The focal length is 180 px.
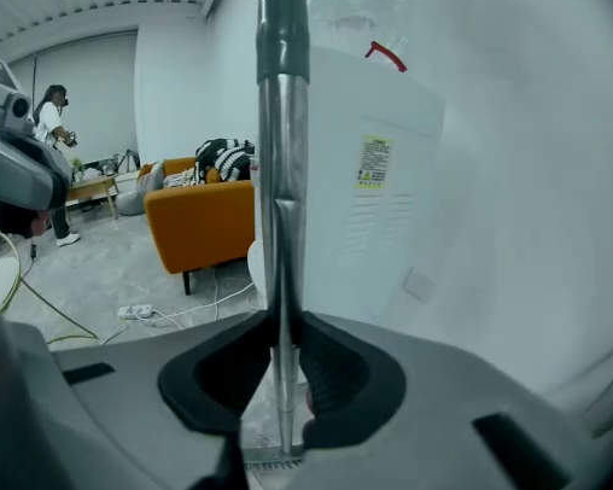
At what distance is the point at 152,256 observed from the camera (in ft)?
3.441

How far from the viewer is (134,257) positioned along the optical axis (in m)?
0.995

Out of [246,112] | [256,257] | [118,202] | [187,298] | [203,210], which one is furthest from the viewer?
[118,202]

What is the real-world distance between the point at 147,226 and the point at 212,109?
170.4cm

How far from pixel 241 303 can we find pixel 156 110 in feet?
9.221

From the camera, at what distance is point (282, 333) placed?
0.104 meters

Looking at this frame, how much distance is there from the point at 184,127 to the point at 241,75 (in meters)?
1.526

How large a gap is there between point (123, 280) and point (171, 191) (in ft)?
2.493

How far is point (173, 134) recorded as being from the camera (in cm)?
189.9

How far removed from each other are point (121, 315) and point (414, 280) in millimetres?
1244

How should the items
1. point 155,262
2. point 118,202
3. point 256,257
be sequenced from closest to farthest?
point 256,257 < point 155,262 < point 118,202

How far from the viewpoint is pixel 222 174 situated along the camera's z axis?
936 millimetres

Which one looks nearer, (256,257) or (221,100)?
(256,257)

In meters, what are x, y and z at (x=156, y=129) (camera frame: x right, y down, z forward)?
(-2.055, -1.574, 1.736)

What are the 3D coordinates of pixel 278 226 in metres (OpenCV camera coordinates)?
(-0.013, -0.009, 0.083)

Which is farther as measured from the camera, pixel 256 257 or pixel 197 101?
pixel 197 101

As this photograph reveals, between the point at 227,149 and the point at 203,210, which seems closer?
the point at 203,210

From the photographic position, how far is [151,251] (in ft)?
3.570

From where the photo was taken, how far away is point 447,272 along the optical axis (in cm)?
45.3

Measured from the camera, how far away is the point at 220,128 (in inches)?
67.77

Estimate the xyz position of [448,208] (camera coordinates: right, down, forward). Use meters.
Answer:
(0.365, -0.085, 0.411)

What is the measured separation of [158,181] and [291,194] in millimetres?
2314

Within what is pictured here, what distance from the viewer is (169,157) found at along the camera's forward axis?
2.021m
